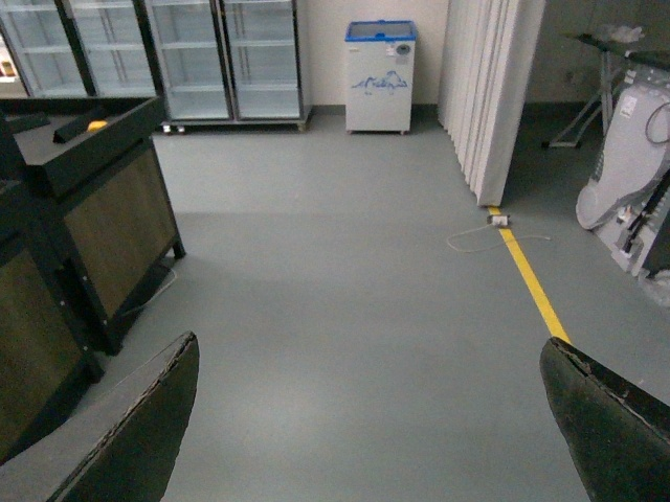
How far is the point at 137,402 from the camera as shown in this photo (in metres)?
0.074

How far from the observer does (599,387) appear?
0.080 m

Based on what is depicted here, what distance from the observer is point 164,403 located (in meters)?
0.081

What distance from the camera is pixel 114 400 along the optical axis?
75mm

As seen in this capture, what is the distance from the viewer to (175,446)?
88 millimetres

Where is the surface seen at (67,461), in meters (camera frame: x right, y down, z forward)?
(-0.040, 0.031, 0.061)

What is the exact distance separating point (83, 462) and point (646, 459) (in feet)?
0.299

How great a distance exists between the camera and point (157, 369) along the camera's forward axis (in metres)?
0.083

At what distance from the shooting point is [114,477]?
0.223ft

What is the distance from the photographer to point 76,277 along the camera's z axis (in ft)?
4.172

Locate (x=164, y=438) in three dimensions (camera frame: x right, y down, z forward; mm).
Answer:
(-34, 36, 82)

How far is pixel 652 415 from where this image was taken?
72 mm

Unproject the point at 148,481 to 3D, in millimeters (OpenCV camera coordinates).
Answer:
(-35, 43, 78)
